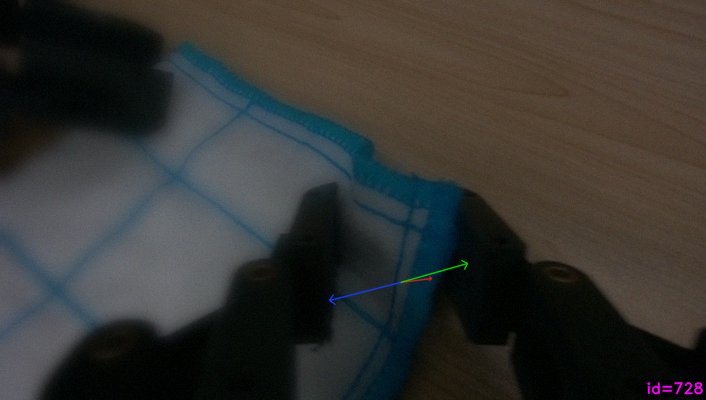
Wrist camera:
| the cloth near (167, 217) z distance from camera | 3.9 inches. |
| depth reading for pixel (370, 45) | 5.9 inches. |
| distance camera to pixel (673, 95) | 5.0 inches. |
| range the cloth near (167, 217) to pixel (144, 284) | 0.7 inches. |
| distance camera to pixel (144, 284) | 3.6 inches. |
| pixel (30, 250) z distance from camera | 4.3 inches. |
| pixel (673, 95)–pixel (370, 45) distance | 4.4 inches. |
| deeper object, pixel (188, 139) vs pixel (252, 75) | Pixel (252, 75). |
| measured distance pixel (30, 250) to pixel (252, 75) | 3.8 inches. |
